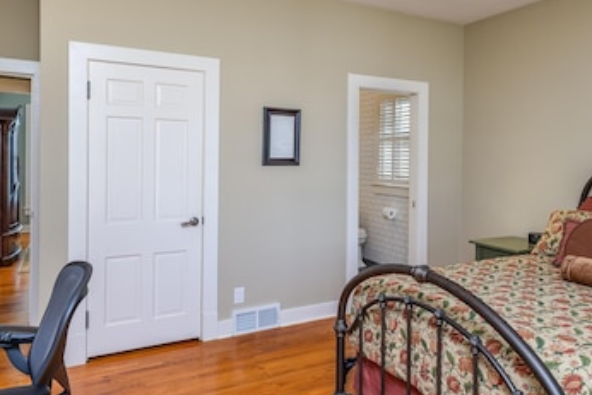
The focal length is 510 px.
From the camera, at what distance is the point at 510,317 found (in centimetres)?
207

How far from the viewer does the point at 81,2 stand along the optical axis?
3.38 metres

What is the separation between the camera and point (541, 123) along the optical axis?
3.96 metres

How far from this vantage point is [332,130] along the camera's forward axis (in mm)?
4216

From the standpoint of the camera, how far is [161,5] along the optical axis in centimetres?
359

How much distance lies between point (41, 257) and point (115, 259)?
1.39 ft

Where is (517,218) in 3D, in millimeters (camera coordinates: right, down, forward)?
(1923, 176, 4213)

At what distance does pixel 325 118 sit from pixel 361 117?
1878 millimetres

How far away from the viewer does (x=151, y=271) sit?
3.72 metres

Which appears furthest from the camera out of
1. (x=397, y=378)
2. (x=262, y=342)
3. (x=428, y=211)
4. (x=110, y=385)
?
(x=428, y=211)

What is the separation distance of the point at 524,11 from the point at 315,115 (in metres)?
1.99

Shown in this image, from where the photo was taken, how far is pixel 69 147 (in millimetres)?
3409

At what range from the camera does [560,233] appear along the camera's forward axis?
3.20 metres

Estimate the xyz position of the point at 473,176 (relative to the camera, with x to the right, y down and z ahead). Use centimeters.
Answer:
(170, -20, 468)

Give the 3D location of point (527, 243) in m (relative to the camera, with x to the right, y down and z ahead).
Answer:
(1.84, 0.36, 3.86)

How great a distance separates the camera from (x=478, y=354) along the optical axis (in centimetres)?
182

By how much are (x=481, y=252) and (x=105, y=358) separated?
2.83 metres

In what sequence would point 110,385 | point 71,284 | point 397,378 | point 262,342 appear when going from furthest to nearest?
point 262,342 > point 110,385 > point 397,378 > point 71,284

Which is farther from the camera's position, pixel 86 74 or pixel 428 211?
pixel 428 211

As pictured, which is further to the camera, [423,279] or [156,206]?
[156,206]

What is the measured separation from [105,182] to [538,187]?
328 cm

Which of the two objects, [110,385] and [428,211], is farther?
[428,211]

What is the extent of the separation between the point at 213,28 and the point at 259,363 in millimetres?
2374
